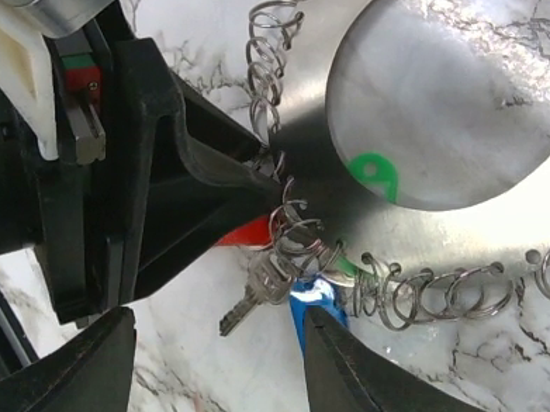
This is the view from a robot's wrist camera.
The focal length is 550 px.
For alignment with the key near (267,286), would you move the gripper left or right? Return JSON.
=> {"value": "right"}
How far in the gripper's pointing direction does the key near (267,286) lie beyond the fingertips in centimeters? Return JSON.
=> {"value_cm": 6.5}
